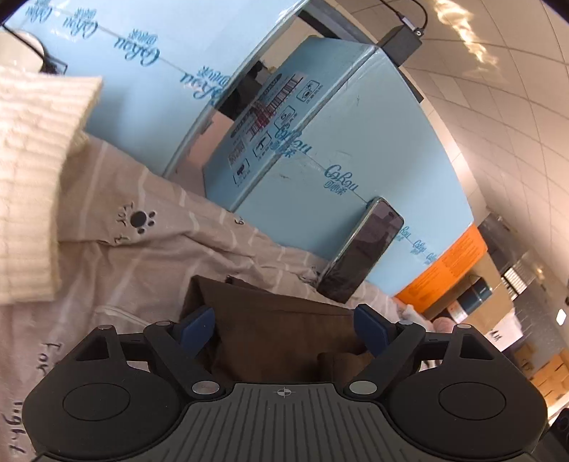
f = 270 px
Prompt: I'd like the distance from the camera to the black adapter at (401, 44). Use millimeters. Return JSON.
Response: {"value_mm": 273}

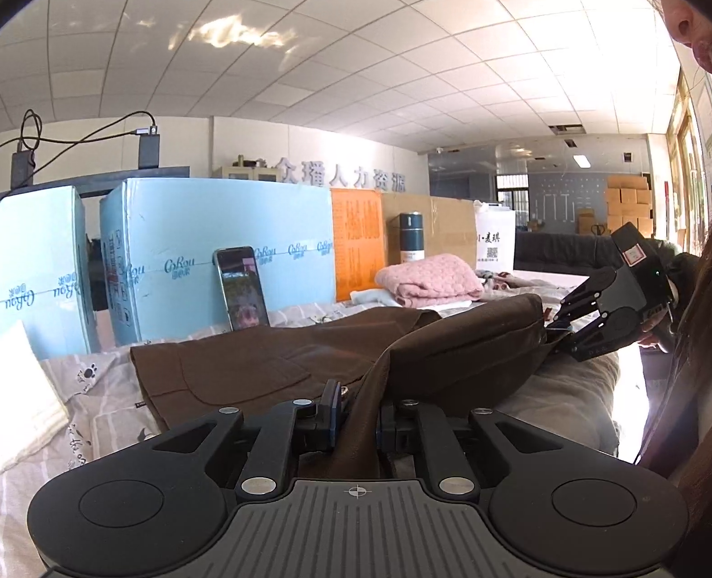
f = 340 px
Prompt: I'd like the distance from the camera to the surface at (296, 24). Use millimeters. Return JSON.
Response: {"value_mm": 2060}

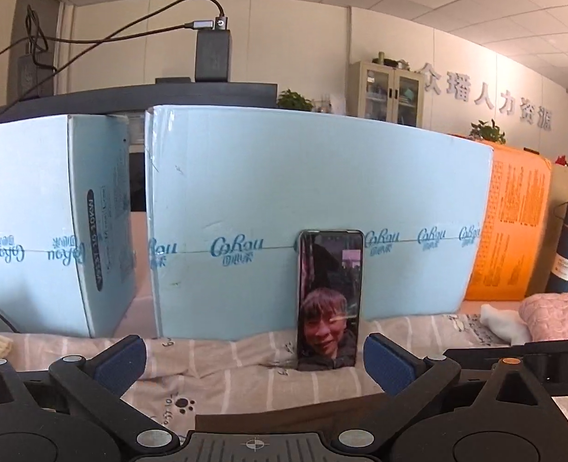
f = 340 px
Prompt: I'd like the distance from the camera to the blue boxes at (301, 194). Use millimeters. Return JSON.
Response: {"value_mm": 352}

